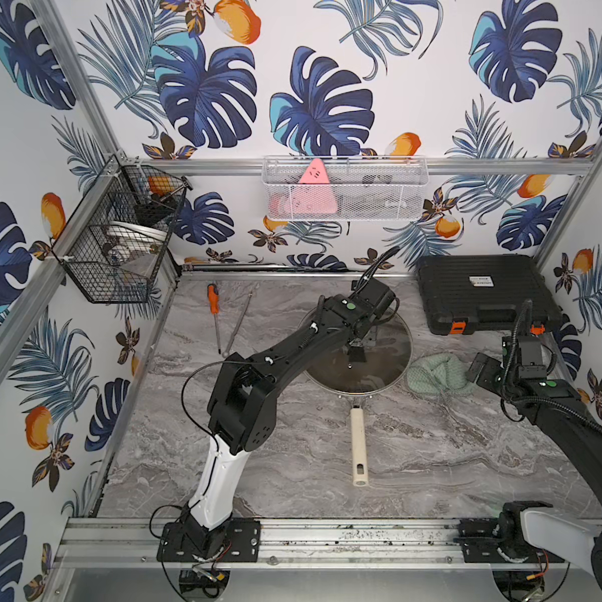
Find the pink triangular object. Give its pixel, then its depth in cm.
(314, 187), 94.2 cm
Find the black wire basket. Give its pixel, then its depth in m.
(124, 227), 0.795 m
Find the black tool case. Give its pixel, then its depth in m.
(519, 284), 1.126 m
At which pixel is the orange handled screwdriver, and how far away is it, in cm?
(212, 294), 116.8 cm
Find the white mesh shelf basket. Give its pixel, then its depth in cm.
(397, 187), 86.5 cm
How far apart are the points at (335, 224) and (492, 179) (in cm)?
44.4
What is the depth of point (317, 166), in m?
0.906
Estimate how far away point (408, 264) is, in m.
1.255
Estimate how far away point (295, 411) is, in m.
0.944
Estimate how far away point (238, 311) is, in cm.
114.5
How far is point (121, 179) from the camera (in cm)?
92.7
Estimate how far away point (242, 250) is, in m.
1.231
